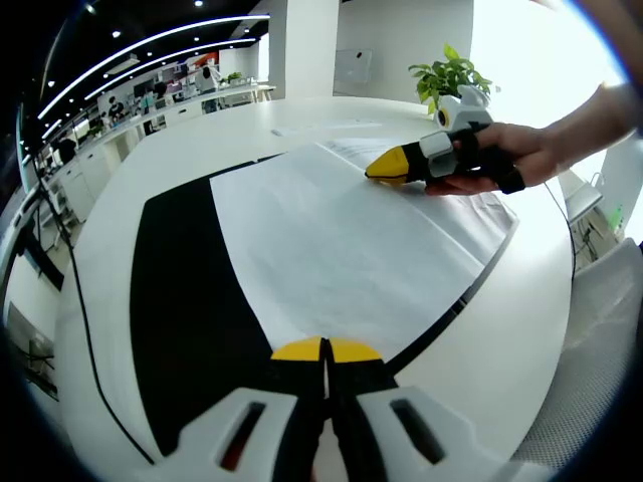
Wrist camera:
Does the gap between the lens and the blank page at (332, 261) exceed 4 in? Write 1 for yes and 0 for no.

1

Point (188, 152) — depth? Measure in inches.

About 14.1 in from the camera.

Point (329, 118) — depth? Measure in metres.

0.511 m.

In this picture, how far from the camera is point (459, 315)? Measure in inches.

5.3 in from the camera.

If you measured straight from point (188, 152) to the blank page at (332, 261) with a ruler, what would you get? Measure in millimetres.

Just about 412 mm.

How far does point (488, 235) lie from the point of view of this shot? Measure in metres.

Its depth is about 0.186 m.

